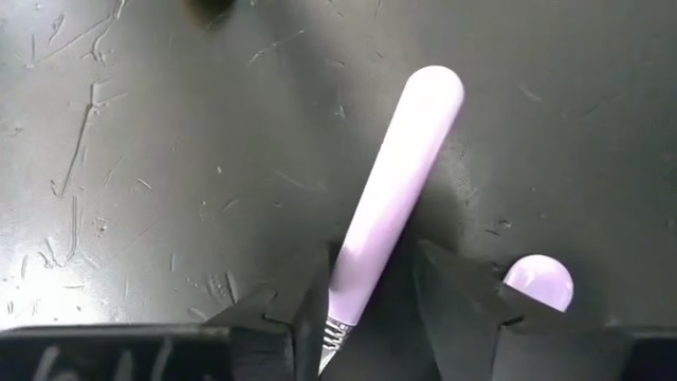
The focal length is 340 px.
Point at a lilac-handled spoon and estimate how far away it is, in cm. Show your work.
Location: (431, 100)
Endpoints: (357, 209), (402, 227)
Size in pixels = sqrt((402 - 357)^2 + (227 - 209)^2) = 48 px
Actual size ≈ 1.5 cm
Depth = focal length * actual size / size in pixels = 340 * 1.5 / 48 = 10.6 cm
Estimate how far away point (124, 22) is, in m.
0.131
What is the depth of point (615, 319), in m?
0.097
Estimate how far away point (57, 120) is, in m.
0.134
